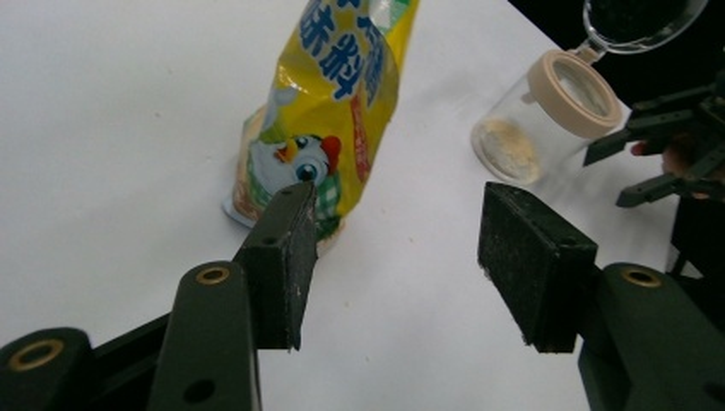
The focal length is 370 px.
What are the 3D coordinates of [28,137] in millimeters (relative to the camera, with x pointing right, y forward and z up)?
(-182, 201, 37)

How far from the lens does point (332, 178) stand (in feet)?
0.58

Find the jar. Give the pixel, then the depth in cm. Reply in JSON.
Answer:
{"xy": [548, 110], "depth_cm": 28.1}

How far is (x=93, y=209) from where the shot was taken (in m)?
0.20

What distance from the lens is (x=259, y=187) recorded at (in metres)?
0.19

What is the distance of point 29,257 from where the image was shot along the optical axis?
176mm

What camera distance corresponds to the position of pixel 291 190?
10.3 cm

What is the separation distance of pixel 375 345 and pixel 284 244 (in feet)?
0.55

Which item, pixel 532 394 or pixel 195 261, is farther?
pixel 532 394

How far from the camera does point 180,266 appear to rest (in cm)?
20.0

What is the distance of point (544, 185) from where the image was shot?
36.5 cm

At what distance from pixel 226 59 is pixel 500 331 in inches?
11.27

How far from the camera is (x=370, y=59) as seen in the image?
15.2 centimetres

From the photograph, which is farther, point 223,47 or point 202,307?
point 223,47

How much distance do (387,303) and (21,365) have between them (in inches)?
7.91

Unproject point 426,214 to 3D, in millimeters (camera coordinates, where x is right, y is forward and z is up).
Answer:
(50, 288, -7)

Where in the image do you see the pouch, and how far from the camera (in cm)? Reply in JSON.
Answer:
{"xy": [330, 120], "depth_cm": 16.3}

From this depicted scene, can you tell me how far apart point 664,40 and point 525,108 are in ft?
0.39

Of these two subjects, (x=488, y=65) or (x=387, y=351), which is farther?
(x=488, y=65)
